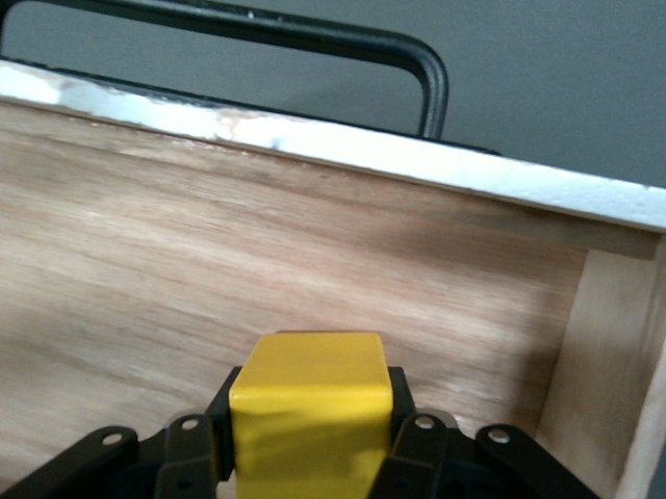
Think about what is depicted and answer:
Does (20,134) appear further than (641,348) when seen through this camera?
Yes

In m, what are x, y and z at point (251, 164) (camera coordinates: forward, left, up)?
(0.130, 0.027, 0.028)

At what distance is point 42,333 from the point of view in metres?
0.188

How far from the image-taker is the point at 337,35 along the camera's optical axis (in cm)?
12.5

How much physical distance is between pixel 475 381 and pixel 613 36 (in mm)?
229

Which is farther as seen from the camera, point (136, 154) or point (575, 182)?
point (136, 154)

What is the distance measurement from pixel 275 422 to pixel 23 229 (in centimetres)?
14.8

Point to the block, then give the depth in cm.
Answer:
(311, 411), 12.4 cm

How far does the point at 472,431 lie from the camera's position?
18.1 centimetres

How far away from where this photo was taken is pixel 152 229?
6.91 inches

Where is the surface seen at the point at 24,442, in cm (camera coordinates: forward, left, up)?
(20.0, 15.6, -9.6)

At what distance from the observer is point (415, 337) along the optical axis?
0.176m

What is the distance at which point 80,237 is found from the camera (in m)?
0.178

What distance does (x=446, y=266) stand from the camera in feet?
0.557

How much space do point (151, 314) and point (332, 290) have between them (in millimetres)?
84

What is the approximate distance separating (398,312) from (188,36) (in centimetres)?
22.4

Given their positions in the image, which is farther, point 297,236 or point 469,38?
point 469,38

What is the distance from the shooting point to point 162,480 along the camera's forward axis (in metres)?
0.087
